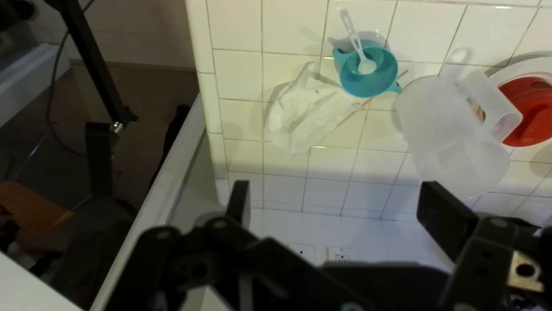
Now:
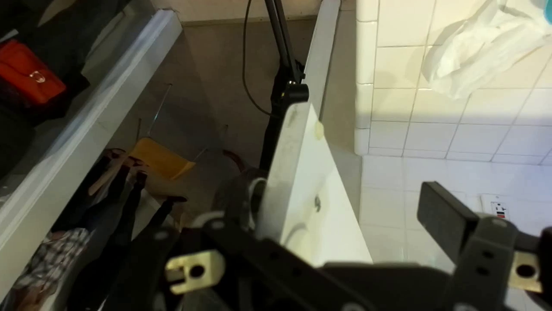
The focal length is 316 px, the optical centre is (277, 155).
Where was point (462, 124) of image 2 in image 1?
[309, 178]
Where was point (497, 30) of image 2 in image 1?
[316, 94]
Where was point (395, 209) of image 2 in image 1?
hidden
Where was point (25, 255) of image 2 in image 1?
out of view
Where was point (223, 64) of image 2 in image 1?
hidden
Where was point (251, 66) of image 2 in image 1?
[146, 111]
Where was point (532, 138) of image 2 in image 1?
[368, 194]
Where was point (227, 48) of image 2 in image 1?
[120, 90]
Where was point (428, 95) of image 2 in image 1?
[274, 148]
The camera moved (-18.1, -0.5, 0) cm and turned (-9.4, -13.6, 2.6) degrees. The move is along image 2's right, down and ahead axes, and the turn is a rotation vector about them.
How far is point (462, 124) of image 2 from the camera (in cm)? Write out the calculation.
Same point in image 1: (309, 178)
Lens distortion: small
Without the rotation = (309, 178) rotated by (9.4, 13.6, -2.6) degrees = (388, 122)
Parallax in x = 388 - 462 = -74 px
Pixels from centre = 388 - 277 = 111 px
Depth = (focal length × move right - pixels from centre × move ahead) / parallax = (316 × (-18.1) - 111 × 0) / (-74) = (-5719.6 - 0) / (-74) = -5719.6 / (-74) = 77.3 cm
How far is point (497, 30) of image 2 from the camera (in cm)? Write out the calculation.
Same point in image 1: (316, 94)
Lens distortion: small
Without the rotation = (316, 94) rotated by (9.4, 13.6, -2.6) degrees = (396, 28)
Parallax in x = 396 - 497 = -101 px
Pixels from centre = 396 - 277 = 119 px
Depth = (focal length × move right - pixels from centre × move ahead) / parallax = (316 × (-18.1) - 119 × 0) / (-101) = (-5719.6 - 0) / (-101) = -5719.6 / (-101) = 56.6 cm
